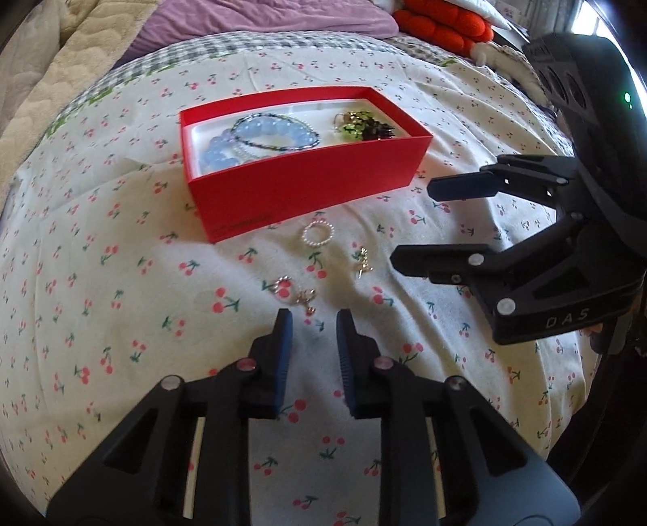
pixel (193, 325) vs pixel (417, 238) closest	Pixel (193, 325)
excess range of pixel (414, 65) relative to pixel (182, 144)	225 mm
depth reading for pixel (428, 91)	324 mm
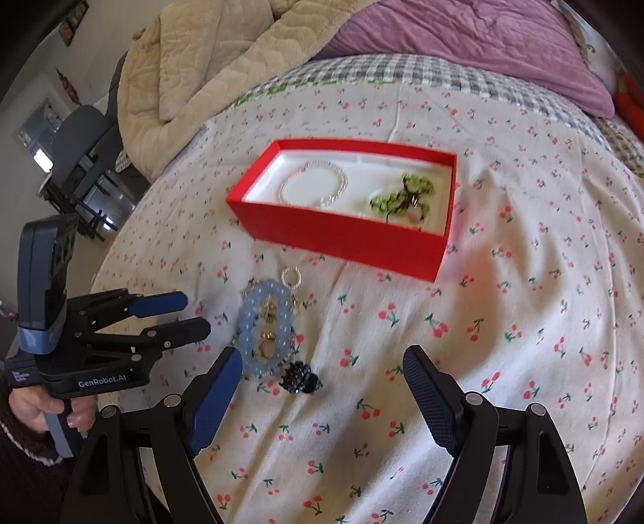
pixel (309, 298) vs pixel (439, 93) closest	Pixel (309, 298)
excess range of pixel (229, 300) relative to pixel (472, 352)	80 mm
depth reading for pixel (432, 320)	161 mm
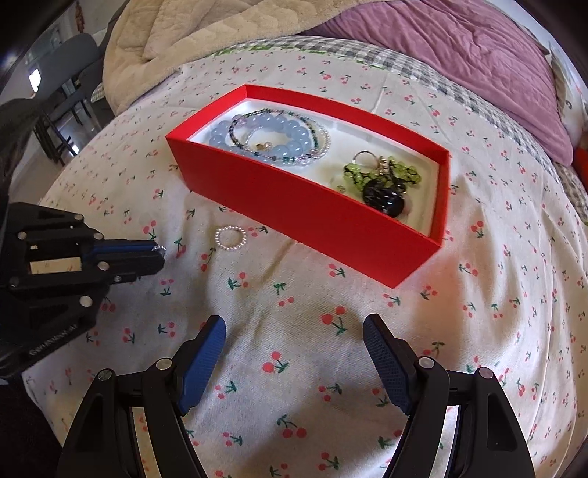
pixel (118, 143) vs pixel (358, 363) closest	Pixel (358, 363)
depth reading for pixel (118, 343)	114 mm
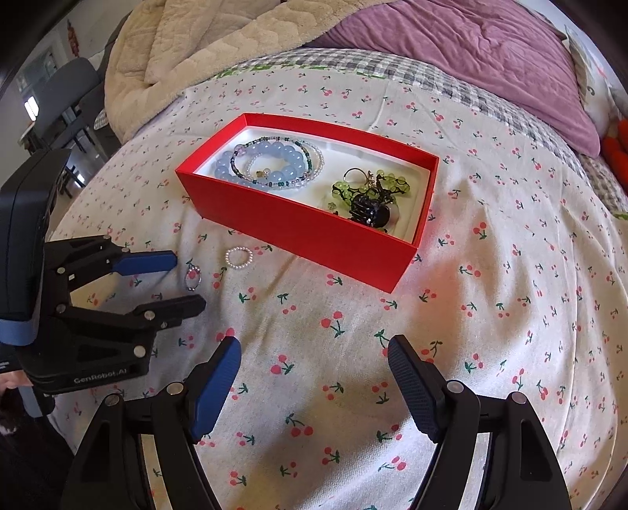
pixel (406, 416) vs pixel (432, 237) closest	Pixel (406, 416)
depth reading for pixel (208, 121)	260 mm
